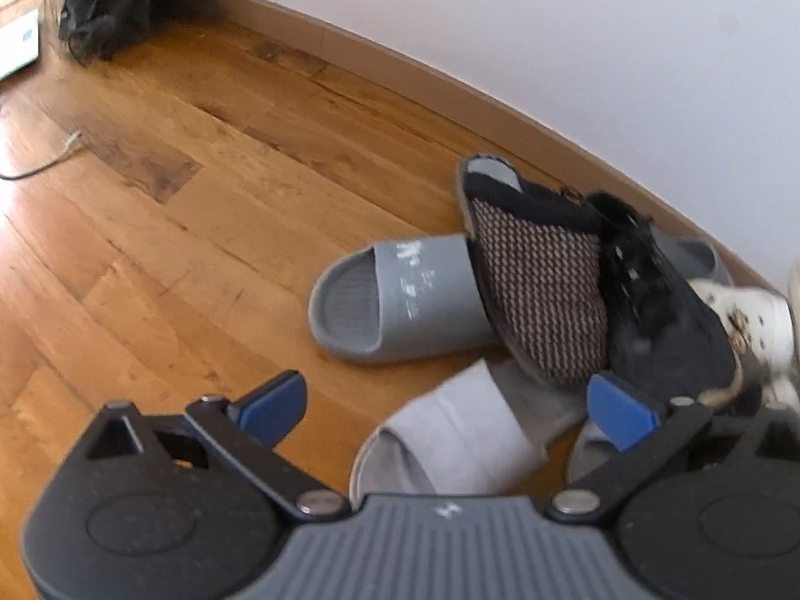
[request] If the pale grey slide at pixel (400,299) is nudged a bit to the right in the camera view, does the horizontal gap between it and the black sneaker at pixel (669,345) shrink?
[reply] Yes
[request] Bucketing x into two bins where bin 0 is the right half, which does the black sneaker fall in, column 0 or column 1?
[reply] Column 0
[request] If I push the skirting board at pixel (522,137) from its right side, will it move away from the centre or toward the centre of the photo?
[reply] Toward the centre
